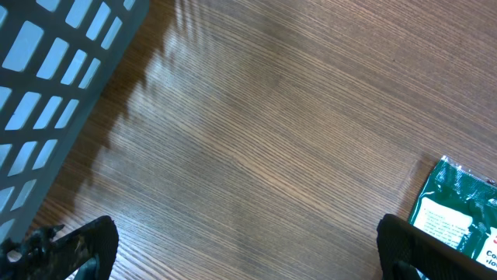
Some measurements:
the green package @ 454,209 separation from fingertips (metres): 0.263
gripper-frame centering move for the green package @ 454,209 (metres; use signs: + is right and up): (0.208, -0.101)
